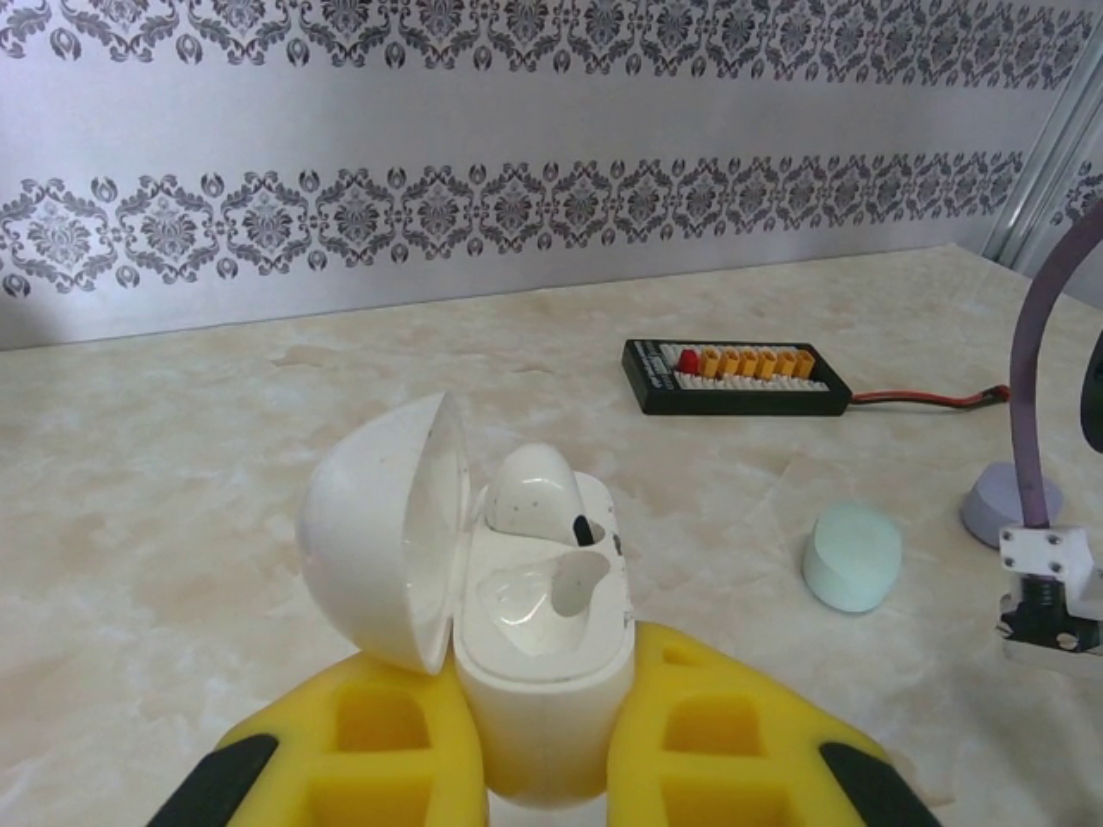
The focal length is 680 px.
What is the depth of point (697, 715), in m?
0.070
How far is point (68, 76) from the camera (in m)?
0.369
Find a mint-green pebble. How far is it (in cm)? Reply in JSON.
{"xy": [852, 559], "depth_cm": 31.6}
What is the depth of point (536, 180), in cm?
52.1
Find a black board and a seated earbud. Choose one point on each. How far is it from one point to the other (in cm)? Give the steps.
Black board: pixel (738, 374), depth ~ 46.0 cm
Seated earbud: pixel (531, 488), depth ~ 8.9 cm
Gap in the image plane ~ 14.1 cm
Depth gap = 46.0 - 8.9 = 37.1 cm
Total distance = sqrt(gap in the image plane**2 + depth gap**2) = sqrt(14.1**2 + 37.1**2) = 39.7 cm
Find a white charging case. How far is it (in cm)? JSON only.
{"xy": [538, 664], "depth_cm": 6.9}
